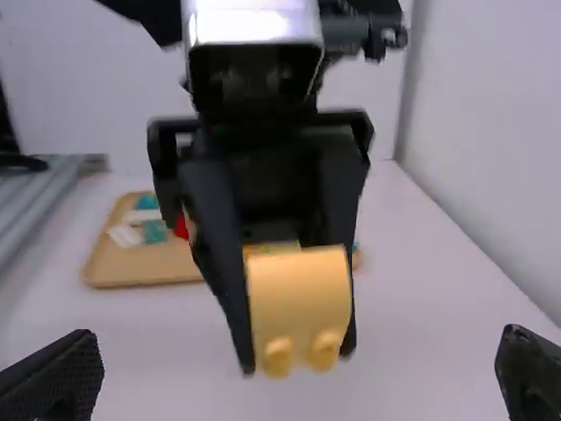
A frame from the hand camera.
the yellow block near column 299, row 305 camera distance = 125 mm
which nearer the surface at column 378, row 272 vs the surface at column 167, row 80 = the surface at column 378, row 272
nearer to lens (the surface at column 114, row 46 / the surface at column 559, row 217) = the surface at column 559, row 217
